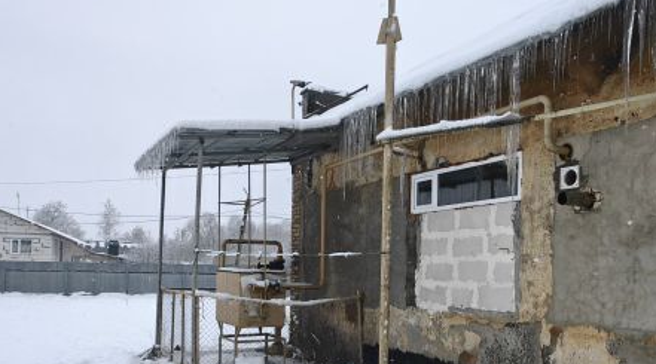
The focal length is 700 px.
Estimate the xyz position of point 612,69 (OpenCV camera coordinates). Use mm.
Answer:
(2051, -819, 4869)

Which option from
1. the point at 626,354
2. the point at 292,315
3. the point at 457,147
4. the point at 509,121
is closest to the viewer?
the point at 626,354

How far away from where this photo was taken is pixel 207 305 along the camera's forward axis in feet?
36.6

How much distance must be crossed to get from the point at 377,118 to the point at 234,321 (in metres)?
3.57

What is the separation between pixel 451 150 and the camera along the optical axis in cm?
673

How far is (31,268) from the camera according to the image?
1117 inches

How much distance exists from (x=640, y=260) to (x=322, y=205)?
555 centimetres

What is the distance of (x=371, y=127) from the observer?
814 centimetres

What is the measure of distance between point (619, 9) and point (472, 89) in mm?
1912

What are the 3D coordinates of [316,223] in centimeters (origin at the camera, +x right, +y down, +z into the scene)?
(-15, 56, 996)

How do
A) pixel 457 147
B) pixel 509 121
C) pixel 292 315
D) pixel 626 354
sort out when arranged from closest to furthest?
1. pixel 626 354
2. pixel 509 121
3. pixel 457 147
4. pixel 292 315

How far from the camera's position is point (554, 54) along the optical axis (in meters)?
5.29

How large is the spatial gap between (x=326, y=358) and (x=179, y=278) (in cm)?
2236

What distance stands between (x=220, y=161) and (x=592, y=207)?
684cm

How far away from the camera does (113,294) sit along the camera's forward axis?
29244mm

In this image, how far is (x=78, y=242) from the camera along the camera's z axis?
145 feet

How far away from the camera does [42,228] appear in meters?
43.3

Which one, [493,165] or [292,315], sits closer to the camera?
[493,165]

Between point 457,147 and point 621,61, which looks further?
point 457,147

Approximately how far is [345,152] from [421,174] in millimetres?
2011

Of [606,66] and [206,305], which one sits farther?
[206,305]

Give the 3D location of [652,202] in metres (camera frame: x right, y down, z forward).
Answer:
(2.13, 0.13, 4.49)

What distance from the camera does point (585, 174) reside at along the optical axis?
5065mm
